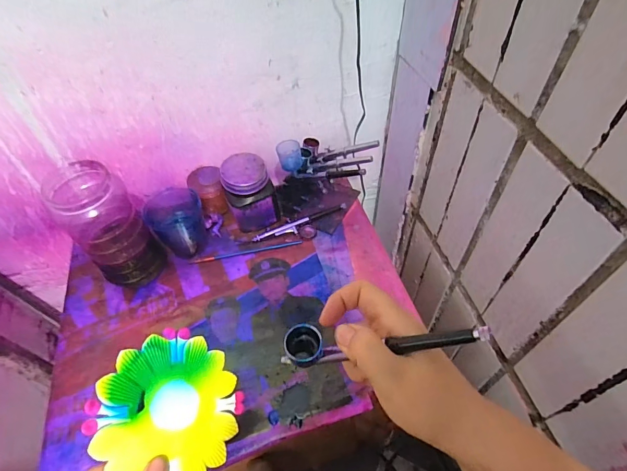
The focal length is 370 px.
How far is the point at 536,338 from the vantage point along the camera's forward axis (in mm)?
394

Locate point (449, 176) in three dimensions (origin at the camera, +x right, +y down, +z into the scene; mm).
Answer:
(176, -77, 485)

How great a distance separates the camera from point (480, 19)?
1.192 ft

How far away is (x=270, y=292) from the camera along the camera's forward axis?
500 mm

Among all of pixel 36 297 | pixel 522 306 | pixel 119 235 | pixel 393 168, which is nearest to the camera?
pixel 522 306

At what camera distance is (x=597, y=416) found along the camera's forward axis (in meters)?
0.333

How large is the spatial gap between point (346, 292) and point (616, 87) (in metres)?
0.226

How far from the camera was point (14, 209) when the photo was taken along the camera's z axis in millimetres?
543

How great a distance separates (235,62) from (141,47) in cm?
10.9

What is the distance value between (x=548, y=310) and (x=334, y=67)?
1.307 feet

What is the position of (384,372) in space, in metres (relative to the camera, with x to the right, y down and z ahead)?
(0.042, 0.081, 0.222)

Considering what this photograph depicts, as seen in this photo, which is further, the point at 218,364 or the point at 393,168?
the point at 393,168

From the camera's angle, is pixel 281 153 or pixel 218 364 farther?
pixel 281 153

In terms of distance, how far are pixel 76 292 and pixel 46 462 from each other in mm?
211

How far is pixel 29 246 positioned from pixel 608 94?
75.3 centimetres

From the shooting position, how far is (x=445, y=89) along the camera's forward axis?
446mm

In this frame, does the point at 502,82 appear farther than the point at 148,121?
No

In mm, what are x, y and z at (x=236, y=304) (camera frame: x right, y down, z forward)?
(-101, 90, 491)

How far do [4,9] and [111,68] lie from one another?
10.2 cm

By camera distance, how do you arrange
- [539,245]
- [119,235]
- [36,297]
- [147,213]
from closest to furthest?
1. [539,245]
2. [119,235]
3. [147,213]
4. [36,297]

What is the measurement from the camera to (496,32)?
1.128ft

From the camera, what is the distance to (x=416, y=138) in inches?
20.77

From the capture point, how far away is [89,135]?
494mm
